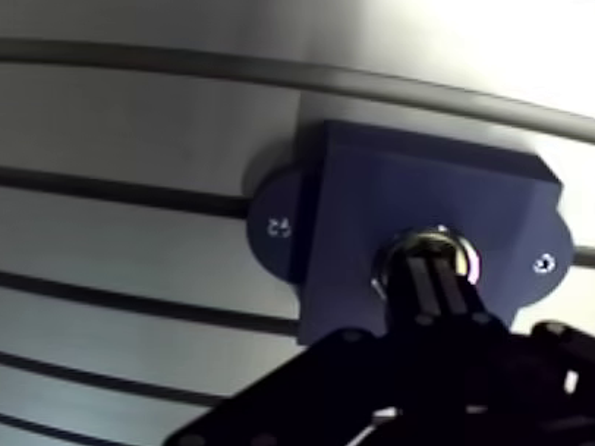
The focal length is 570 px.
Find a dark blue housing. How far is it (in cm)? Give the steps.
Position in the image: (348, 216)
Opposite edges: (248, 240), (557, 207)
Apparent size = sqrt((557 - 248)**2 + (240 - 207)**2) = 311 px
Real size ~ 10.3 cm
Distance from the camera = focal length * real size / apparent size = 570 * 10.3 / 311 = 18.9 cm
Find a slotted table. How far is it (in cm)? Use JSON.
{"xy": [74, 121], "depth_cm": 18.1}
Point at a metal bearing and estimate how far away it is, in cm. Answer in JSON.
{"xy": [468, 256], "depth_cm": 17.7}
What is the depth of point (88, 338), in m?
0.228
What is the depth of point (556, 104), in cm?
17.6
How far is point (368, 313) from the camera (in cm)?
19.0
